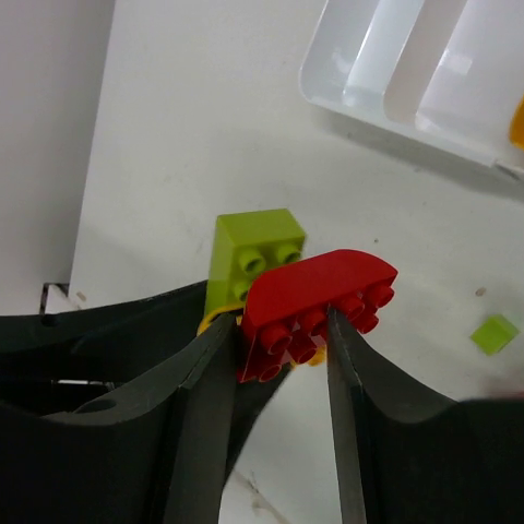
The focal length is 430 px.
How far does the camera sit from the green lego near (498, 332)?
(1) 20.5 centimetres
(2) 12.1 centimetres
1

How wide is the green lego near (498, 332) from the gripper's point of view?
1.8 centimetres.

